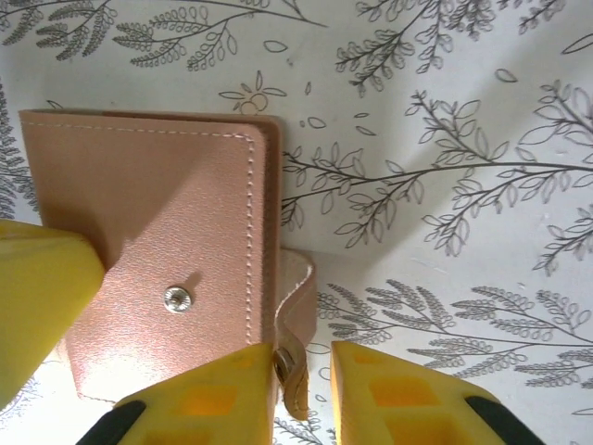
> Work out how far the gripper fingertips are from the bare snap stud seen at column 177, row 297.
4.3 cm
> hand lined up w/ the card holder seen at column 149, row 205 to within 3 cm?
no
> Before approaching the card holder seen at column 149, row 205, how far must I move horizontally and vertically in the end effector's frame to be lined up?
left 4.3 cm, up 3.3 cm
